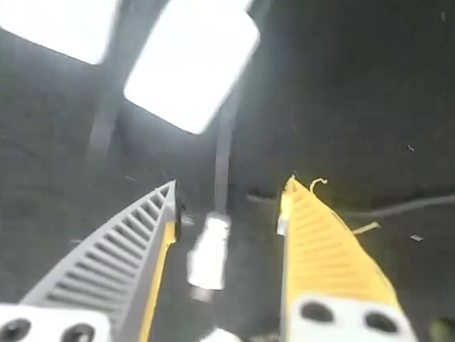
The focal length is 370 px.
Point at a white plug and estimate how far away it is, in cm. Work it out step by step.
Pixel: (192, 52)
Edges: (155, 23), (242, 71)
Span in pixels = sqrt((242 - 155)**2 + (71 - 23)**2) = 99 px
True span ~ 3.5 cm
Depth = focal length * true span / span in pixels = 370 * 3.5 / 99 = 13.1 cm
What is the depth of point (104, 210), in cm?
19.0
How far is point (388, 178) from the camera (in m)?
0.190
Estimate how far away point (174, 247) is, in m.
0.207
